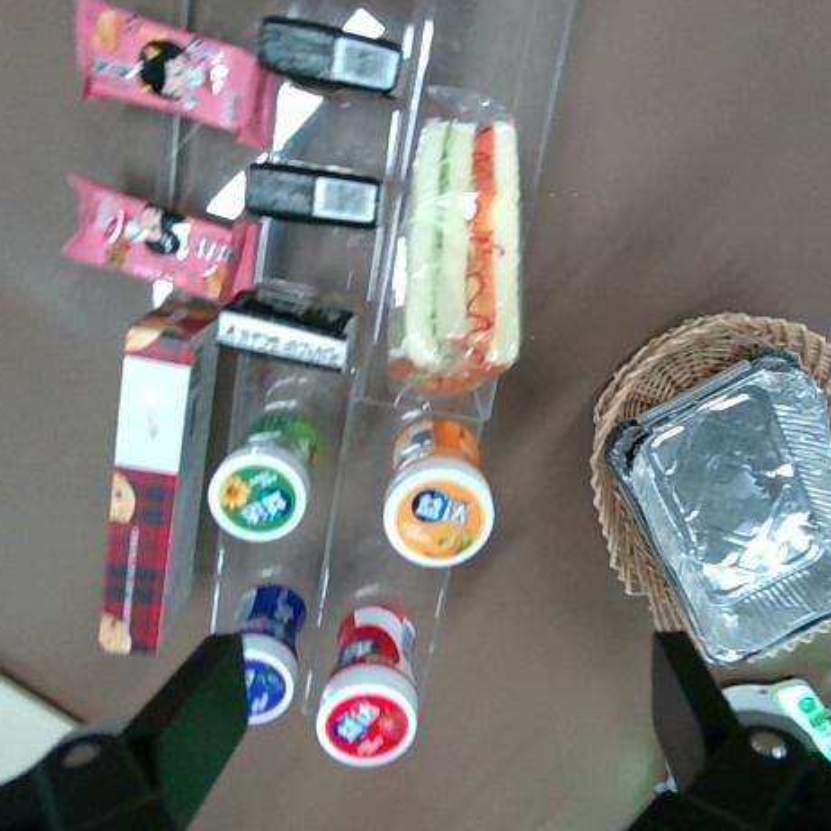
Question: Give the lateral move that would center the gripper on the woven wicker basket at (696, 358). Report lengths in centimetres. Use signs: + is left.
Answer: -16.7

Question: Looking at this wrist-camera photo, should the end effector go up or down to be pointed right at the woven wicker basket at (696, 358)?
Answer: up

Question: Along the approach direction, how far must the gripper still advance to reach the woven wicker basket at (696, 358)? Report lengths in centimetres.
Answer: 41.3

